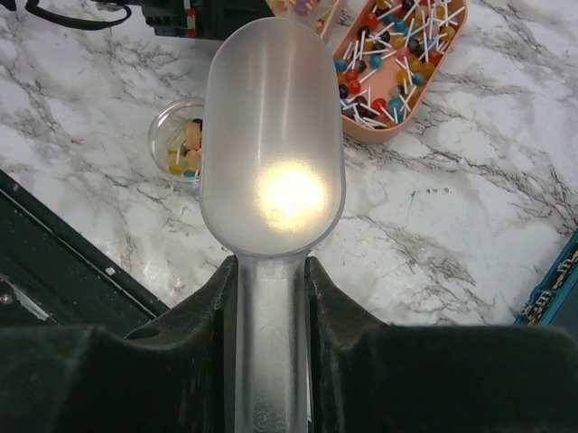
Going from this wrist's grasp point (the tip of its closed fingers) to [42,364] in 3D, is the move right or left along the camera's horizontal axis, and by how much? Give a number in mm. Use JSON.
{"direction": "left", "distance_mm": 17}

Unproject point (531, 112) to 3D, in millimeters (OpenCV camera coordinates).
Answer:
(267, -119, 390)

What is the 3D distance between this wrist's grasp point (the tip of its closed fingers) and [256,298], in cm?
2.5

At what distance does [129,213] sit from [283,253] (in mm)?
309

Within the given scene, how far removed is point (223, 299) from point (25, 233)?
0.397 m

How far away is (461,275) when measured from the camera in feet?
1.190

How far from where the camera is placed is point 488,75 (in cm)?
39.9

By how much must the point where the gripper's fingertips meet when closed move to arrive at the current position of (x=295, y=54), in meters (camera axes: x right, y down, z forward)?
(0.008, -0.092, 0.006)

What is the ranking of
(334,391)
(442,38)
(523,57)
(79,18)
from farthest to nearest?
(79,18) → (523,57) → (442,38) → (334,391)

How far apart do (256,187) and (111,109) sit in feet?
1.153

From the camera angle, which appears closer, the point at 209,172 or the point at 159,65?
the point at 209,172

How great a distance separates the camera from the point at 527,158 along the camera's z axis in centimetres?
38.1

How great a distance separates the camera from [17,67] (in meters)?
0.419

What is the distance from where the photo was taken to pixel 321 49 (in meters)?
0.157

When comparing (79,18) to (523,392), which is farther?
(79,18)

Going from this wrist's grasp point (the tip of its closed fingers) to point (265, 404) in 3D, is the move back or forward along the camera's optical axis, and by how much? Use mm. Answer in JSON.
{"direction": "back", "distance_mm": 29}

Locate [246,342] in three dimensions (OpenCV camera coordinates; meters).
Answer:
(-0.016, 0.043, 0.124)

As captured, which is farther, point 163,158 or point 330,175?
point 163,158

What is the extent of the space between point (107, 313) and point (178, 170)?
0.167m

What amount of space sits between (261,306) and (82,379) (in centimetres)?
9.3

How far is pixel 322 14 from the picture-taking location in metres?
0.384

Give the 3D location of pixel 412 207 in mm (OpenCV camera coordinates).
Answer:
(128, -13, 376)

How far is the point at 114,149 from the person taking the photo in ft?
1.305

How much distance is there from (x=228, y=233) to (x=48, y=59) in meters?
0.439

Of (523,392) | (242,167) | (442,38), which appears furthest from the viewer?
(442,38)

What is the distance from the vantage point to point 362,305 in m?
0.361

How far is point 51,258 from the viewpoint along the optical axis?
0.379 m
